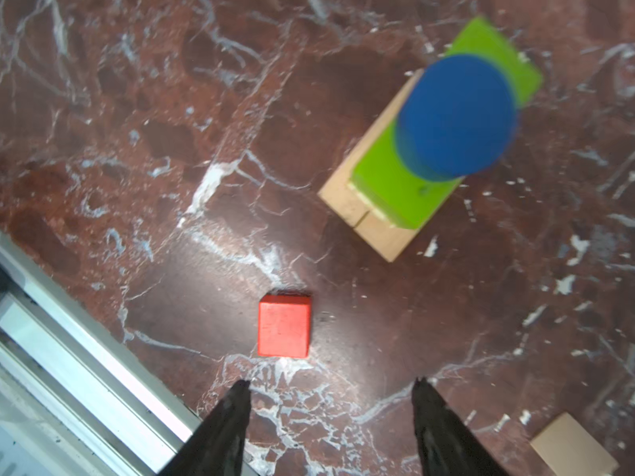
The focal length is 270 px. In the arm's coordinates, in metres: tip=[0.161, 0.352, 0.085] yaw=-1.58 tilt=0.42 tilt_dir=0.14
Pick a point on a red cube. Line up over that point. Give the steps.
Red cube: pixel (285, 325)
Where the gripper would land: (333, 318)
Offset right in the picture ≈ -0.028 m
Offset up in the picture ≈ 0.001 m
Picture right, in the arm's axes = (cos(yaw), sin(yaw)) = (cos(-1.58), sin(-1.58)) = (-0.009, -1.000)
Picture up, in the arm's axes = (-sin(yaw), cos(yaw)) = (1.000, -0.009)
Move = offset right × picture right + offset up × picture up = -0.028 × (-0.009, -1.000) + 0.001 × (1.000, -0.009) = (0.001, 0.028) m
Goal = tip + move = (0.161, 0.352) + (0.001, 0.028) = (0.162, 0.380) m
Distance to move = √(0.001² + 0.028²) = 0.028 m
Lined up before moving (within 0.02 m)? 0.028 ≥ 0.02, so no
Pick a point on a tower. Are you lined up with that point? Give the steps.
Tower: pixel (386, 193)
Where the gripper would land: (333, 318)
Offset right in the picture ≈ 0.020 m
Offset up in the picture ≈ 0.065 m
Picture right, in the arm's axes = (cos(yaw), sin(yaw)) = (cos(-1.58), sin(-1.58)) = (-0.009, -1.000)
Picture up, in the arm's axes = (-sin(yaw), cos(yaw)) = (1.000, -0.009)
Move = offset right × picture right + offset up × picture up = 0.020 × (-0.009, -1.000) + 0.065 × (1.000, -0.009) = (0.065, -0.021) m
Goal = tip + move = (0.161, 0.352) + (0.065, -0.021) = (0.226, 0.331) m
Distance to move = √(0.065² + (-0.021)²) = 0.068 m
Lined up (within 0.02 m)? 0.068 ≥ 0.02, so no
